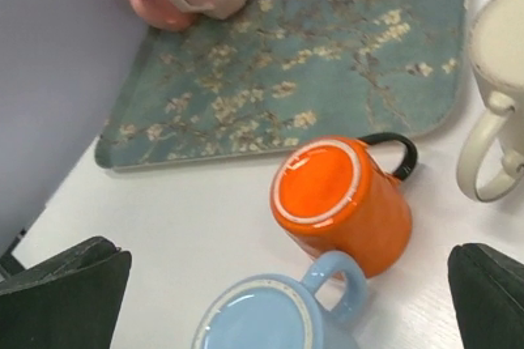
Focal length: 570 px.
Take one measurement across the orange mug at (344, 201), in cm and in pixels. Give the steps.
Actual size: about 10.8 cm
Opposite edges: (270, 196), (408, 206)
Apparent size = sqrt((408 - 270)^2 + (206 - 196)^2) = 138 px
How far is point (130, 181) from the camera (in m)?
0.66
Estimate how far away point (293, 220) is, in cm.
39.8
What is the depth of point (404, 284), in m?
0.42
